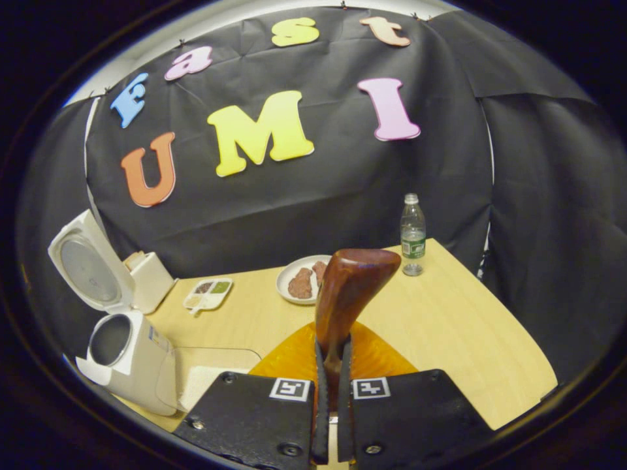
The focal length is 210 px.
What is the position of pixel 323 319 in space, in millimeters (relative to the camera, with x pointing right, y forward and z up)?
(5, 99, -49)

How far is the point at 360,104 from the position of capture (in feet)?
1.88

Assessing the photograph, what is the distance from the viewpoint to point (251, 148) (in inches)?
25.38

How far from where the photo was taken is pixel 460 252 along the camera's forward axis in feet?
2.45

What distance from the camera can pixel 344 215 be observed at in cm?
70.7

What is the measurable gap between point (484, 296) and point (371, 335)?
405 millimetres

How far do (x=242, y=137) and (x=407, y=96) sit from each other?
610 millimetres

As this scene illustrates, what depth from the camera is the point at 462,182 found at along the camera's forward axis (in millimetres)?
638

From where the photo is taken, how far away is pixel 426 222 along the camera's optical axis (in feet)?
2.34

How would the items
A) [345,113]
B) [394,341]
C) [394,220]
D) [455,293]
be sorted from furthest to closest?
[394,220] > [345,113] > [455,293] > [394,341]

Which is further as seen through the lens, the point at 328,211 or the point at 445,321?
the point at 328,211

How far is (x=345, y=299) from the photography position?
0.09m

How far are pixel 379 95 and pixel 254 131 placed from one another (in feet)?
1.51

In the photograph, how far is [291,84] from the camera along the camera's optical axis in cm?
56.0

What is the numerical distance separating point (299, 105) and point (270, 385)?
0.78m

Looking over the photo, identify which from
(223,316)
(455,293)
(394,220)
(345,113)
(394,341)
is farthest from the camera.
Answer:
(394,220)

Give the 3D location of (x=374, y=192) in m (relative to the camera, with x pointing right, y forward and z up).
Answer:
(0.206, 0.678, 0.167)

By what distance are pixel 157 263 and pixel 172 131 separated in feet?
1.87

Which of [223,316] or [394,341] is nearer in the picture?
[394,341]

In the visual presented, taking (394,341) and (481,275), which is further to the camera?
(481,275)

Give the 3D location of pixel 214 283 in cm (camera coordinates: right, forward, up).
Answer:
(-32.8, 61.8, -17.8)

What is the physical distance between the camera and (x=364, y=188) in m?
0.67

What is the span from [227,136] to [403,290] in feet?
2.54
